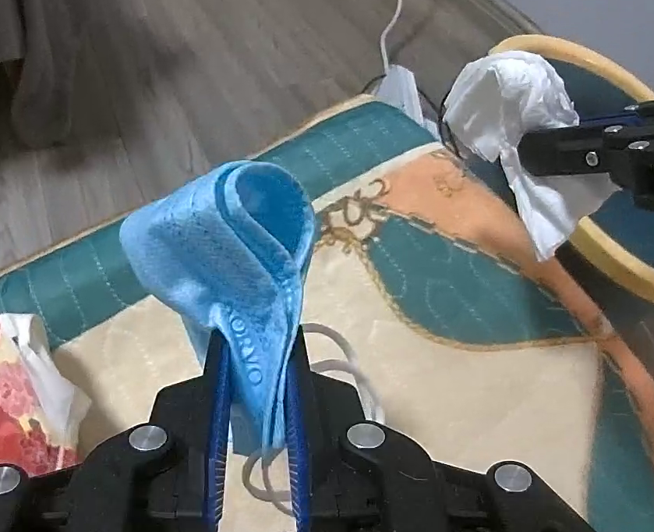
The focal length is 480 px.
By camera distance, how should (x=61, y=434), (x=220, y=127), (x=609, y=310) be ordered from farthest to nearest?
(x=220, y=127) → (x=609, y=310) → (x=61, y=434)

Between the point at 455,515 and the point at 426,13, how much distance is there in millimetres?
973

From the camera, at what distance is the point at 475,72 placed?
0.612 feet

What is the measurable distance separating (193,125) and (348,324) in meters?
0.469

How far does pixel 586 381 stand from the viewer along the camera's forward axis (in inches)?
9.27

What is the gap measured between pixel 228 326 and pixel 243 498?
4.97 inches

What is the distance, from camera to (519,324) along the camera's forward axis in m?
0.248

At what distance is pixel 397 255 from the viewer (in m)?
0.260

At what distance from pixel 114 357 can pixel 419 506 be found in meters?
0.185

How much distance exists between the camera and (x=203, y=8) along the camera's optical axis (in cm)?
76.1

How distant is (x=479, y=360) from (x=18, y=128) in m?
0.610

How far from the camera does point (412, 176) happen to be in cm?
28.6

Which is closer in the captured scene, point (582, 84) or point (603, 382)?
point (603, 382)

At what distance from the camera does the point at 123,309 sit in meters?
0.218

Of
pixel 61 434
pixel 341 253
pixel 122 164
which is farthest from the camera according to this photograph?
pixel 122 164

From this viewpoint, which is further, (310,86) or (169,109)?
(310,86)

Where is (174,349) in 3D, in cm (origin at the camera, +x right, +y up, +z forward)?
(-7.1, -4.1, 21.8)

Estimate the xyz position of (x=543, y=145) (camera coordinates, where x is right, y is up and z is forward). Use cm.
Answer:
(8.7, 4.5, 17.3)

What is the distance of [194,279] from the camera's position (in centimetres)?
10.5

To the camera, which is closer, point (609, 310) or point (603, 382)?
point (603, 382)

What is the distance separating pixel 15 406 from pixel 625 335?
349mm

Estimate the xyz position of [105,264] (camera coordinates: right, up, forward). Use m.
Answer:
(-0.111, -0.001, 0.223)

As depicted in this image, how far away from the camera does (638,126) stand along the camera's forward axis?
136 millimetres
